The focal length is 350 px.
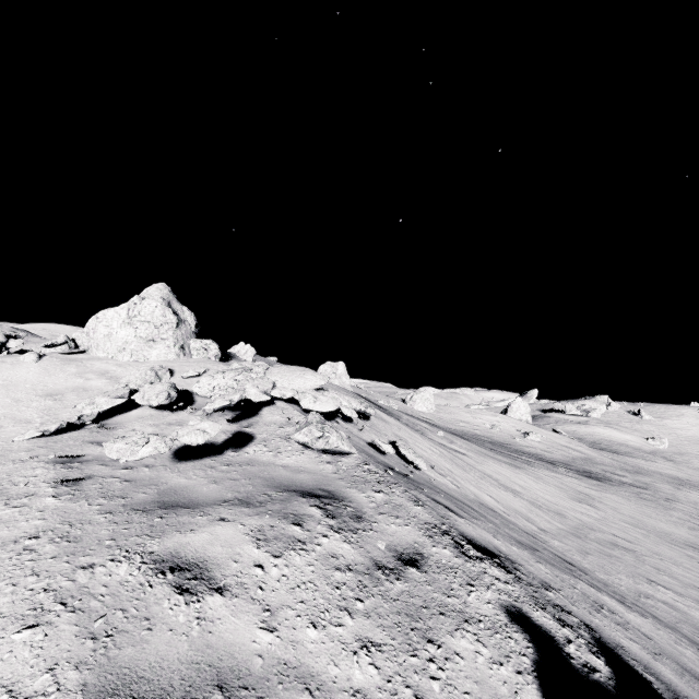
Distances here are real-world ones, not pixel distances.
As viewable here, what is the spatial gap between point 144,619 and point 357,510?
2.52 meters

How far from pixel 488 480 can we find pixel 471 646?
1004 cm

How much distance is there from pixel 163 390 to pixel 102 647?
5221 mm

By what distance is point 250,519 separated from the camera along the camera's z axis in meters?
3.74

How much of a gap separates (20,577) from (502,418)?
4567 centimetres

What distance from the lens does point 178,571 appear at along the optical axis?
290cm

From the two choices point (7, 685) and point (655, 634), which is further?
point (655, 634)

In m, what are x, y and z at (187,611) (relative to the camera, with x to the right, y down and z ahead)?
(-1.22, 1.97, 2.63)

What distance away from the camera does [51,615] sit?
2270mm

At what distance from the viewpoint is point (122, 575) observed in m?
2.73

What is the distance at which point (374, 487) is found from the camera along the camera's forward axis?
5.14 meters

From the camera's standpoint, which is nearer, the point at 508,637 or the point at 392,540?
the point at 508,637

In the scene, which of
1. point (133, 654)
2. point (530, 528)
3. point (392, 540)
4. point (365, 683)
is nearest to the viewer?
point (133, 654)

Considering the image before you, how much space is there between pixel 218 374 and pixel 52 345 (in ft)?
30.6

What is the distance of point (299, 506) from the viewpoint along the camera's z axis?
13.8 ft

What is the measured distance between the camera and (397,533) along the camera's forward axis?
14.0 ft

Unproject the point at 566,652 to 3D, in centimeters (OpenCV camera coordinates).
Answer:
(211, 295, 340)

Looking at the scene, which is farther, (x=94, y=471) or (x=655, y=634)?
(x=655, y=634)

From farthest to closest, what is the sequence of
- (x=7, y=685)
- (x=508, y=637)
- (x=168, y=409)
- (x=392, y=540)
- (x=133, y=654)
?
(x=168, y=409)
(x=392, y=540)
(x=508, y=637)
(x=133, y=654)
(x=7, y=685)

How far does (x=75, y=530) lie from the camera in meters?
3.18

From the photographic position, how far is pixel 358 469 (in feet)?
18.8

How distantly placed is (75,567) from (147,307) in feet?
31.2

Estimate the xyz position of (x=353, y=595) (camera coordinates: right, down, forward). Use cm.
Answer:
(4, 228, 323)
